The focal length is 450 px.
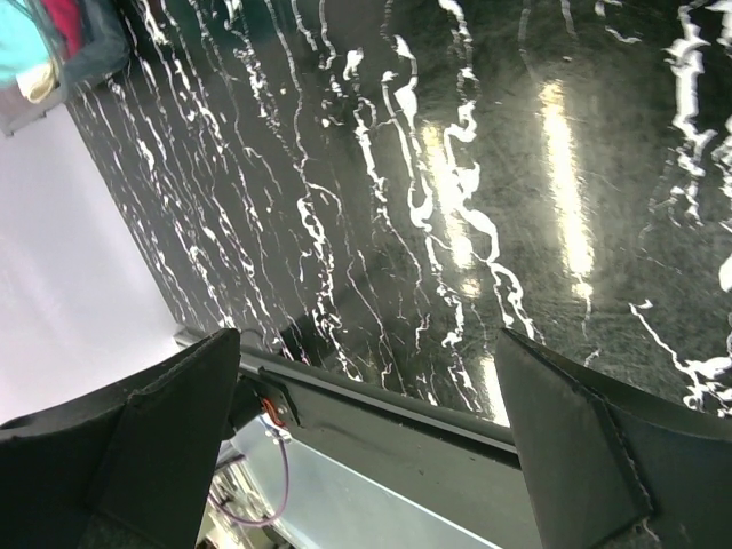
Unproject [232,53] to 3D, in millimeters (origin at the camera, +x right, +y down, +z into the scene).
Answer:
(-114, -187, 367)

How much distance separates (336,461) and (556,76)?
554 millimetres

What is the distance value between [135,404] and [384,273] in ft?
0.946

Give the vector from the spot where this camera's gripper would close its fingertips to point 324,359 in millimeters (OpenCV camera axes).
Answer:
(-51, 72, 359)

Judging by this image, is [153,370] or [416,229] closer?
[153,370]

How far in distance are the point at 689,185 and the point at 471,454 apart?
28.6cm

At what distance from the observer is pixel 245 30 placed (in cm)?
34.5

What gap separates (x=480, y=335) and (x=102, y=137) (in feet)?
2.102

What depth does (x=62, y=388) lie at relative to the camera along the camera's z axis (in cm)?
77.8

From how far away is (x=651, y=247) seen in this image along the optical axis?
21.9 centimetres

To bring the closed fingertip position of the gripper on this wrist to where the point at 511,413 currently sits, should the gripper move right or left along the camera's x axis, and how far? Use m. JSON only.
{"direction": "right", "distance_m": 0.044}

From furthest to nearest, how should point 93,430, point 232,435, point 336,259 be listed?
point 232,435 → point 336,259 → point 93,430

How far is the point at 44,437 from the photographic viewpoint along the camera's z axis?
64mm

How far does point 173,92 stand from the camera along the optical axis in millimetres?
461

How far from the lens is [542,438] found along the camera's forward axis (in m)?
0.109

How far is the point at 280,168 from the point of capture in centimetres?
39.8

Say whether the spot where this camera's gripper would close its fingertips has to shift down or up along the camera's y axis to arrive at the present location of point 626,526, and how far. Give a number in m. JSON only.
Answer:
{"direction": "down", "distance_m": 0.022}

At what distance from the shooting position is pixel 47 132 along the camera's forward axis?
728mm

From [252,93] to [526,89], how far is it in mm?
241

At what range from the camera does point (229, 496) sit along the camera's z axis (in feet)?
4.210

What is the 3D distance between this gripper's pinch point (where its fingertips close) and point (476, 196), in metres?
0.157

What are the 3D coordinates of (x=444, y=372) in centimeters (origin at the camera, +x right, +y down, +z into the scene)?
(6.1, 7.7, 37.3)

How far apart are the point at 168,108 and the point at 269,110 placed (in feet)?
0.606

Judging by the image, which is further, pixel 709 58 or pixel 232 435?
pixel 232 435

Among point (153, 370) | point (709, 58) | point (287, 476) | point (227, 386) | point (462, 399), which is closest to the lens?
point (153, 370)

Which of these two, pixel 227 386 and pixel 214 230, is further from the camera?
pixel 214 230

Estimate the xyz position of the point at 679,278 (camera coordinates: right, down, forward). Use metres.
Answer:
(0.151, 0.000, 0.216)
